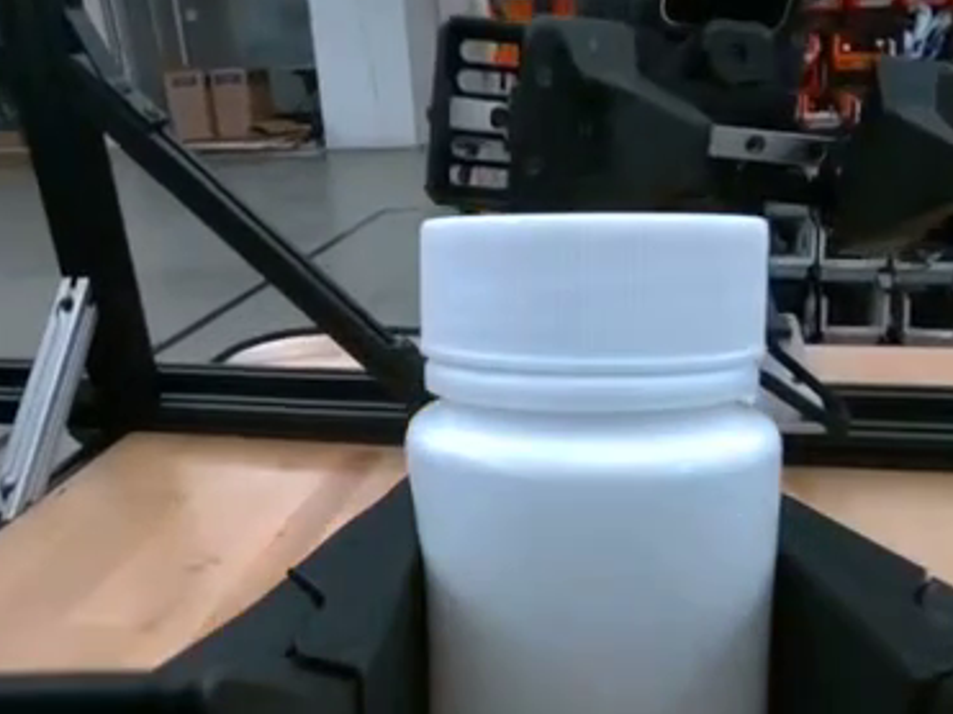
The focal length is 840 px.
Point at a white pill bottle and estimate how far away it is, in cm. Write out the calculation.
Pixel: (589, 445)
Opposite edges: (417, 517), (777, 517)
Size in pixels = 777 - 417 = 360 px
True size ~ 3.6 cm
Distance = focal length * true size / size in pixels = 840 * 3.6 / 360 = 8.4 cm
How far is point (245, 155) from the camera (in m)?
5.302
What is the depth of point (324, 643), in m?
0.063
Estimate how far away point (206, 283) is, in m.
3.351
